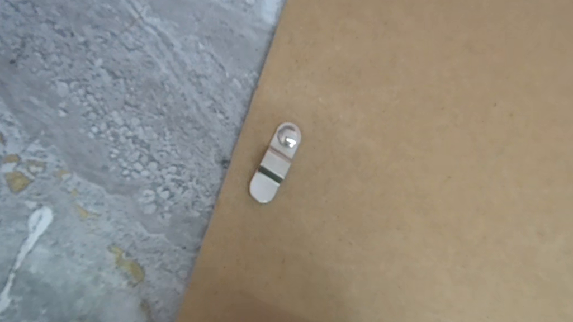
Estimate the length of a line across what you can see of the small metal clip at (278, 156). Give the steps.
Actual span ≈ 2.3 cm
Opposite edges: (257, 200), (295, 124)
Apparent span = sqrt((295 - 257)^2 + (200 - 124)^2) = 85 px
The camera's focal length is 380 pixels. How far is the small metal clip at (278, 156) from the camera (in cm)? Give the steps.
Distance from the camera = focal length * actual span / apparent span = 380 * 2.3 / 85 = 10.3 cm
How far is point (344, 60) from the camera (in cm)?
11.3
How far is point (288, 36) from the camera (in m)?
0.112
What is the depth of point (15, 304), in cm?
9.4
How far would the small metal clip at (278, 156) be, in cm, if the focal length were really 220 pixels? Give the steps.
Distance from the camera = focal length * actual span / apparent span = 220 * 2.3 / 85 = 6.0 cm
